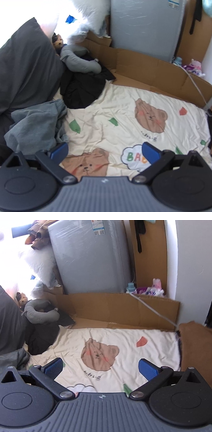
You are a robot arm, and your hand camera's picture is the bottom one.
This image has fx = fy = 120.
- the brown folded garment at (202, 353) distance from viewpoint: 0.400 m.
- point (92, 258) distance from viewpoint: 0.608 m.
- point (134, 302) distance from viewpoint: 0.658 m.
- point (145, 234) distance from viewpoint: 0.543 m.
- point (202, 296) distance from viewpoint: 0.467 m.
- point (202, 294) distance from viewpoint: 0.466 m.
